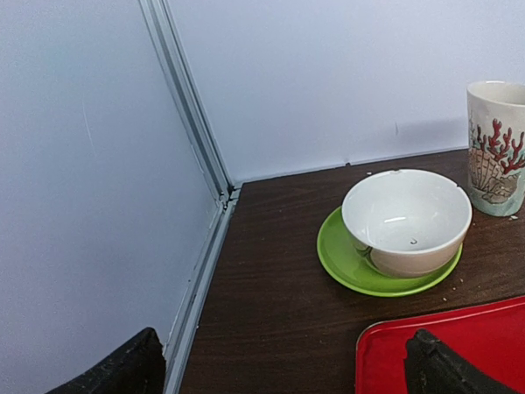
To bring the shell-print mug and the gripper together by moving only the gripper, which way should it go in the camera view: right or left? Right.
If an object at the centre and the shell-print mug were listed from right to left, would the shell-print mug be listed after or before the centre object? Before.
